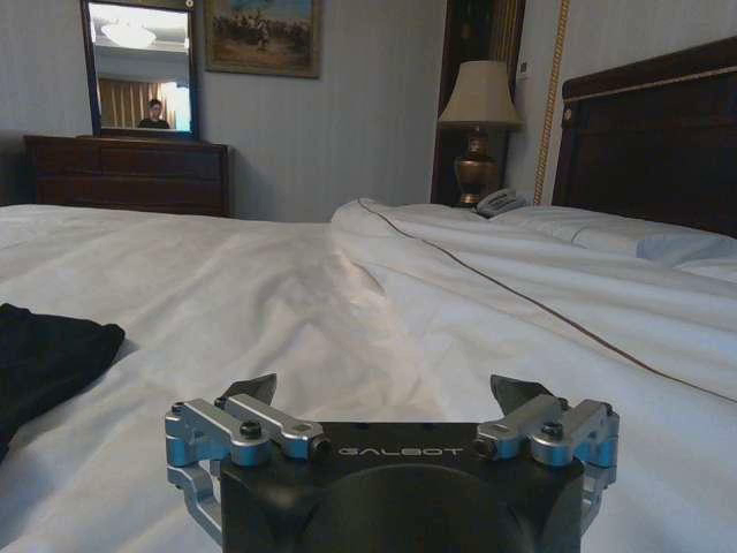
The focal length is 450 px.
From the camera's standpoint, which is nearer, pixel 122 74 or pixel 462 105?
pixel 462 105

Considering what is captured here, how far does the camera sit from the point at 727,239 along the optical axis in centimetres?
111.4

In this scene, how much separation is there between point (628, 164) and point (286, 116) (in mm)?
2421

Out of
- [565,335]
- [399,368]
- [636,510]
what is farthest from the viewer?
[399,368]

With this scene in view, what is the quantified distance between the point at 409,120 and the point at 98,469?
3.455m

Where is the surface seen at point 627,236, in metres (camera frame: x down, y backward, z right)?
(-0.109, -1.116, 0.659)

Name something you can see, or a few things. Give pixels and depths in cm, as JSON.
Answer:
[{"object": "shirt", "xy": [46, 351], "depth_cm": 46.7}]

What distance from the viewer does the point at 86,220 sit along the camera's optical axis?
1.210 meters

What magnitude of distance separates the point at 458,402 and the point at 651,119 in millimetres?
1505

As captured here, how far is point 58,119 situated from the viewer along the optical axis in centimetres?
300.9

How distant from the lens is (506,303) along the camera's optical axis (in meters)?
0.486

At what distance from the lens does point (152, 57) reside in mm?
3003

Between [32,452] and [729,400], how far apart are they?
0.498 meters

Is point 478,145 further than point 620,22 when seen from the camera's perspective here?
Yes

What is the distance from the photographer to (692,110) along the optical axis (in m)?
1.301

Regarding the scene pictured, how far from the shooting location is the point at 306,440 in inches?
4.77

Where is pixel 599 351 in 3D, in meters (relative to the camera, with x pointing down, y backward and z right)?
(0.056, -0.351, 0.186)

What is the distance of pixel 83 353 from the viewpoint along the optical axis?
0.468 meters
